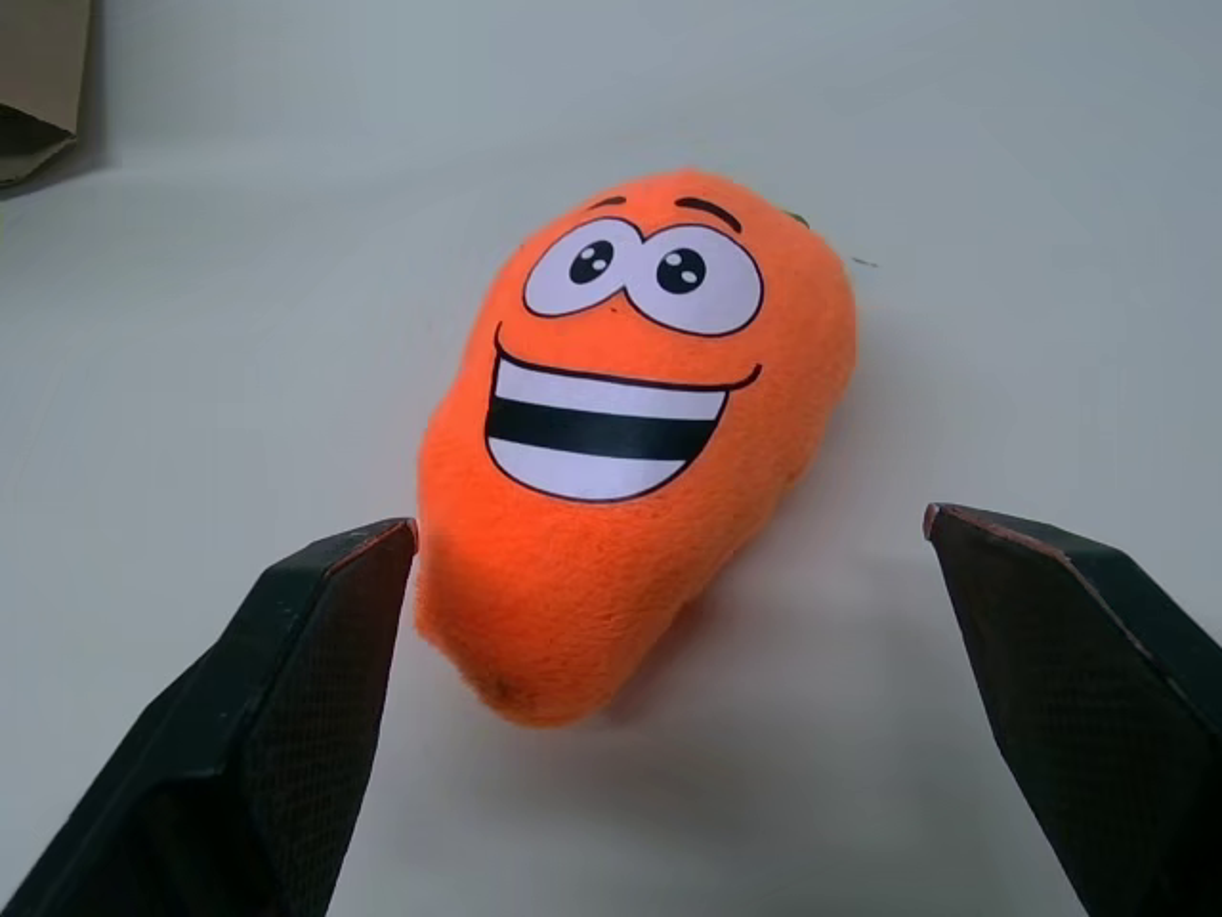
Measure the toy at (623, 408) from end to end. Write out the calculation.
Actual size ≈ 8.7 cm
Edge pixels: (443, 649), (775, 206)
Size in the image = √((775 − 443)² + (649 − 206)²) = 554 px
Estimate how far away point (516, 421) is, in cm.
11.0
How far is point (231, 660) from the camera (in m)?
0.065
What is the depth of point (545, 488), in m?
0.103
